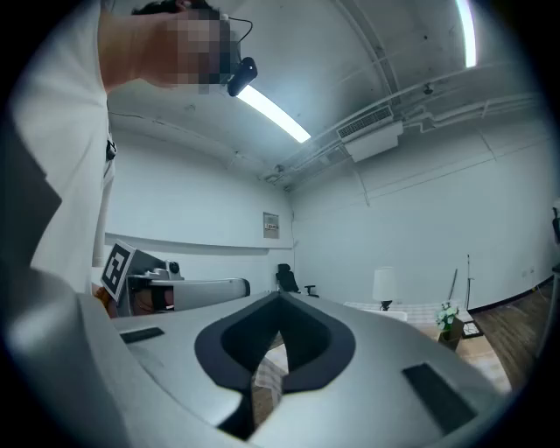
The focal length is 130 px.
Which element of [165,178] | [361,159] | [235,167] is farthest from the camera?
[235,167]

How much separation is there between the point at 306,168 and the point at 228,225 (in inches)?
79.55

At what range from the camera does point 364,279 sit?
179.0cm

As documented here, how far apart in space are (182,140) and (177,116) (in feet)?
1.344

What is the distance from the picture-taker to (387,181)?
1727mm

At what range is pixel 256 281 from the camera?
220.1 cm

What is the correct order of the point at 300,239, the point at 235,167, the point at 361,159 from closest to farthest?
1. the point at 361,159
2. the point at 235,167
3. the point at 300,239

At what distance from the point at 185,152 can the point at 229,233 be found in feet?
5.088

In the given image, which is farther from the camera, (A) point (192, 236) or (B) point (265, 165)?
(B) point (265, 165)

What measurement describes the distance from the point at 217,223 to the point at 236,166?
120.9 centimetres

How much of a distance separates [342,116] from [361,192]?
131.6 centimetres

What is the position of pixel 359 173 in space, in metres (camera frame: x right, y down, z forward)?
(1.462, -0.881, 2.087)

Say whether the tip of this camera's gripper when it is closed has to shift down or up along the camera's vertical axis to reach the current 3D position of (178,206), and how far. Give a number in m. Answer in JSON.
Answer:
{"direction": "up", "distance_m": 0.272}

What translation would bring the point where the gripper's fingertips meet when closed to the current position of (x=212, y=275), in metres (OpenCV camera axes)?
(-0.965, 0.725, 1.640)

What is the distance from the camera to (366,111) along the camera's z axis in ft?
4.126

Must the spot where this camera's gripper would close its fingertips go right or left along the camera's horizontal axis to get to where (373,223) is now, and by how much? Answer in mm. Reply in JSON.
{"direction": "right", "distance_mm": 1521}

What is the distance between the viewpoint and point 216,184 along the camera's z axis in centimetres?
206.6

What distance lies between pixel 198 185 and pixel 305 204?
2156 mm

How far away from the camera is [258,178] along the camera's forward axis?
272.1 cm

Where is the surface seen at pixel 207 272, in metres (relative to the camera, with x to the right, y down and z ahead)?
(-1.021, 0.729, 1.713)

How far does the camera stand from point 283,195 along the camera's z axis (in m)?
3.155

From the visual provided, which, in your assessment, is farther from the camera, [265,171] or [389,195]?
[265,171]

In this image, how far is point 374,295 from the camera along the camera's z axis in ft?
1.948

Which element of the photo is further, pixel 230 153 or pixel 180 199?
pixel 230 153

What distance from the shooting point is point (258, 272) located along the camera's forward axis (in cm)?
227.0

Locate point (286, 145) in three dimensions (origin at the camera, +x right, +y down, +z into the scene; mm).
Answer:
(149, -1382, 2175)

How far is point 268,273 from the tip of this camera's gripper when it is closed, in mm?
2475
